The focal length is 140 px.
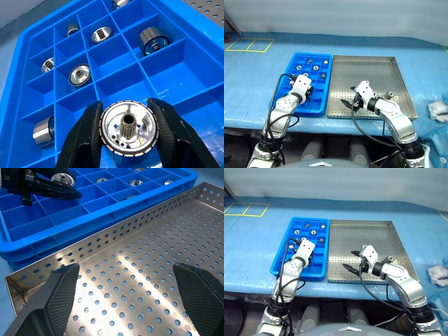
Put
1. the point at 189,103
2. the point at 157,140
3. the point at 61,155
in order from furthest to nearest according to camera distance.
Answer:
1. the point at 189,103
2. the point at 157,140
3. the point at 61,155

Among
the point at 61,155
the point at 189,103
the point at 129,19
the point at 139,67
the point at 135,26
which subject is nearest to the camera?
the point at 61,155

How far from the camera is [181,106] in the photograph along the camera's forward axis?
0.116 metres

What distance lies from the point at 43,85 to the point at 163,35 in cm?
17.5

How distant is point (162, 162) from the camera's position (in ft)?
0.260

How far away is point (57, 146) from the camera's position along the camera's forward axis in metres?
0.125

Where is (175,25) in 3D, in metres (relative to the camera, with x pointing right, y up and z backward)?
(0.067, 0.064, -0.145)

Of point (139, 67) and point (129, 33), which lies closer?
point (139, 67)

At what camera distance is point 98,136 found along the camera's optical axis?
0.278ft

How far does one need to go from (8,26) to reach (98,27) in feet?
1.481

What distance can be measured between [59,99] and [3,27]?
521 millimetres

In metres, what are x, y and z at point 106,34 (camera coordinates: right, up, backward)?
(-0.008, 0.074, -0.200)

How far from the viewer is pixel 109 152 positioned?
8.6 cm

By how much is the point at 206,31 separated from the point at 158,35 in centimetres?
4.9

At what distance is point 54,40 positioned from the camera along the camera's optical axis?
0.740 feet

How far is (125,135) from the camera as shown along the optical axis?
0.086 m

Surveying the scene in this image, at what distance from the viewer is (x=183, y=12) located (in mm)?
132

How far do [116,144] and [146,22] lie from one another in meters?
0.152

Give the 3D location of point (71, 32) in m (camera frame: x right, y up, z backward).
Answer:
(-0.069, 0.088, -0.231)

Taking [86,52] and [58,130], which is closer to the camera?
[58,130]

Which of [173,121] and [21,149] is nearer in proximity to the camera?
[173,121]

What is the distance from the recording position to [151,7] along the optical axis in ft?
0.594

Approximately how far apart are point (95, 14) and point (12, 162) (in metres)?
0.239
